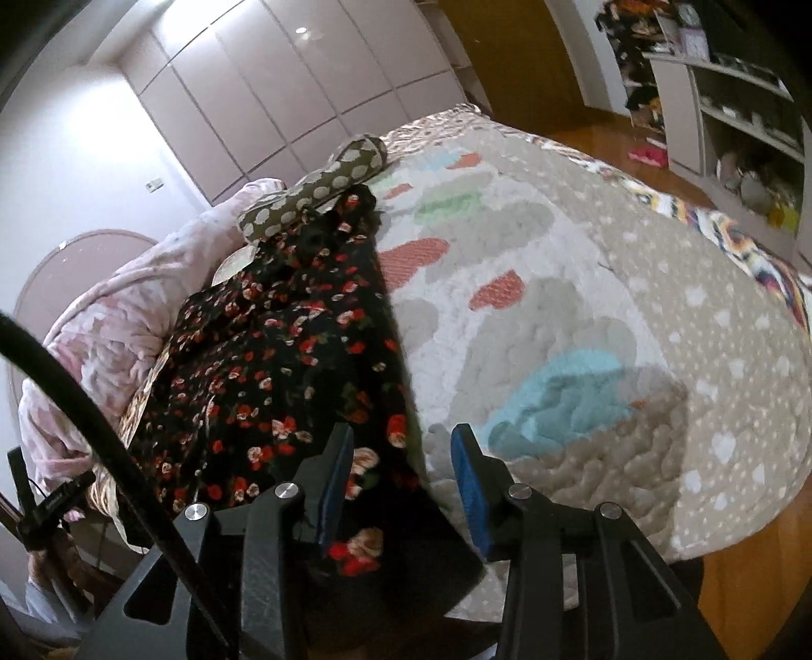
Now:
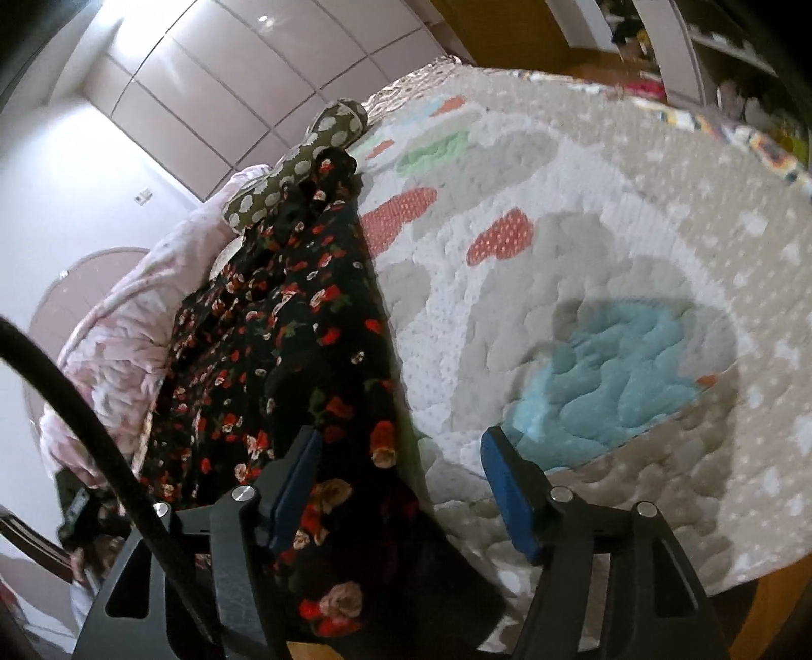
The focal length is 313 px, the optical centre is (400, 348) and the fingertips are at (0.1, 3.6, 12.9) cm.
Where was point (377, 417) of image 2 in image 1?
[393, 411]
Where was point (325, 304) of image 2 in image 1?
[352, 322]
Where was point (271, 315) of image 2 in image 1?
[294, 325]
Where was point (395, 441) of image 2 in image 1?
[406, 431]
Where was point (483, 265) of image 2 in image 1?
[482, 311]
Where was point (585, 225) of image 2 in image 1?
[564, 289]
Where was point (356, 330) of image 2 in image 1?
[378, 346]
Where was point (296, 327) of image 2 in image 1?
[327, 337]
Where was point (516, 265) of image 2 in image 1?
[507, 314]
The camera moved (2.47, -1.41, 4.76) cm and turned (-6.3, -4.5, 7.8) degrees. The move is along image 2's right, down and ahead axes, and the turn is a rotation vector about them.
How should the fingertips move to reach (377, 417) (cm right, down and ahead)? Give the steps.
Same point in image 1: (393, 411)
Lens distortion: small
With the camera's turn undone = (393, 411) rotated by (6.3, 4.5, -7.8) degrees = (424, 375)
Shift in x = 424 - 377 = 47 px
Pixels from centre = 424 - 400 = 24 px
Depth = (focal length · move right - pixels from centre · move ahead) / shift = (313 · 2.47 - 24 · 4.76) / 47 = (773.11 - 114.24) / 47 = 658.87 / 47 = 14.0 cm
Right of the camera = (x - centre x) · depth / focal length = (377 - 400) · 14.0 / 313 = -1.0 cm
Down from the camera = (y - centre y) · depth / focal length = (417 - 348) · 14.0 / 313 = 3.1 cm
Offset = (right, down, depth) - fingertips = (-1.0, 3.1, 14.0) - (0.1, 3.6, 12.9) = (-1.1, -0.5, 1.1) cm
Would the fingertips close on that exact spot? maybe
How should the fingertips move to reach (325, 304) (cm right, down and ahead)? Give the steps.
Same point in image 1: (352, 322)
Lens distortion: small
With the camera's turn undone = (352, 322) rotated by (6.3, 4.5, -7.8) degrees = (371, 293)
Shift in x = 371 - 325 = 46 px
Pixels from centre = 371 - 400 = -29 px
Depth = (focal length · move right - pixels from centre · move ahead) / shift = (313 · 2.47 - (-29) · 4.76) / 46 = (773.11 - (-138.04)) / 46 = 911.15 / 46 = 19.8 cm
Right of the camera ≈ -4.9 cm
Down from the camera ≈ -2.9 cm
Offset = (right, down, depth) - fingertips = (-4.9, -2.9, 19.8) - (0.1, 3.6, 12.9) = (-5.0, -6.5, 6.9) cm
Would the fingertips close on that exact spot? no
